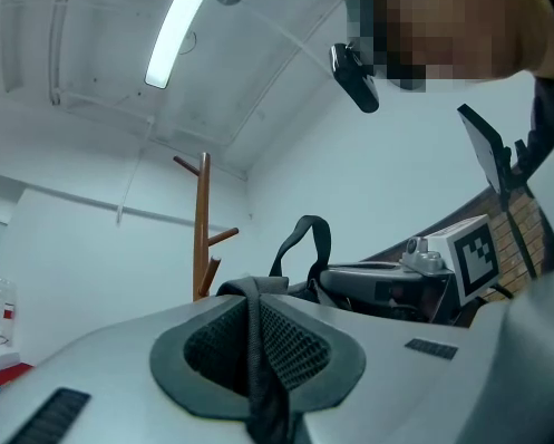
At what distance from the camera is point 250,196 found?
2.223m

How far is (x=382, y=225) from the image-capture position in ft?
3.272

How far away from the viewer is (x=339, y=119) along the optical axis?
4.326 ft

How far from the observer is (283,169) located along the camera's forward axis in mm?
1800

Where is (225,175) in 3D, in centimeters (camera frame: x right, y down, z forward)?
(-68.5, -62.8, 215.3)

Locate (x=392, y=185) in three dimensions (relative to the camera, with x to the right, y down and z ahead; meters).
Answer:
(0.738, -0.218, 0.971)

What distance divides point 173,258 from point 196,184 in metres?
0.896

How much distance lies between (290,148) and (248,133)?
1.903ft

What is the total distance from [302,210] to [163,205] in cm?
133.1

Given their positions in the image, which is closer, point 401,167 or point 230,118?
point 401,167

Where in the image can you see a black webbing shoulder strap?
(269, 377)

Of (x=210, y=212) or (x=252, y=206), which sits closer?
(x=210, y=212)

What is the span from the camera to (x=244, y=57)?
1.226m

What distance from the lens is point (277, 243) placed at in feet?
5.579

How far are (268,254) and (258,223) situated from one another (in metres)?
0.415

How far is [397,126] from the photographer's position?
95.3 centimetres

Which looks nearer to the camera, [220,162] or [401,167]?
[401,167]

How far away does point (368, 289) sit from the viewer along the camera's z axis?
16.0 centimetres
